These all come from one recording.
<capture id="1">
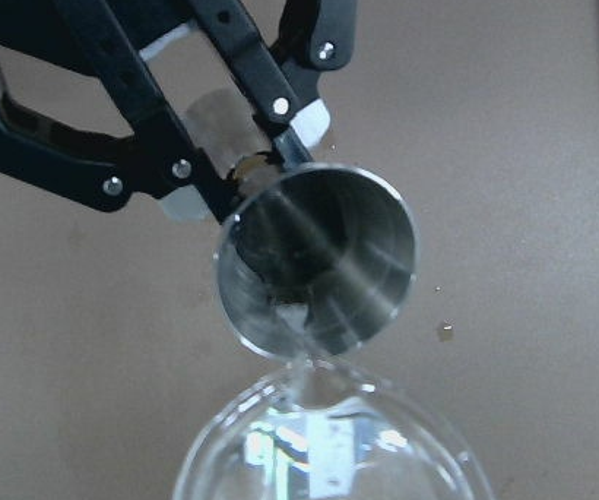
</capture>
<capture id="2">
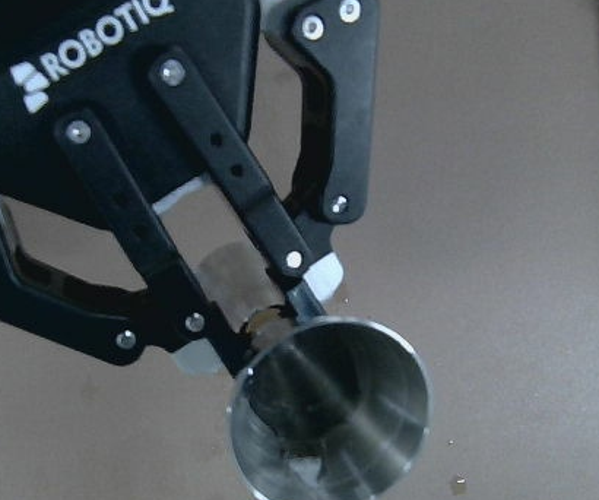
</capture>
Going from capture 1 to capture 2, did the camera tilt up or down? up
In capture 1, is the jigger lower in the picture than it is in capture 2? no
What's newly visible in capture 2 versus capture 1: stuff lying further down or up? up
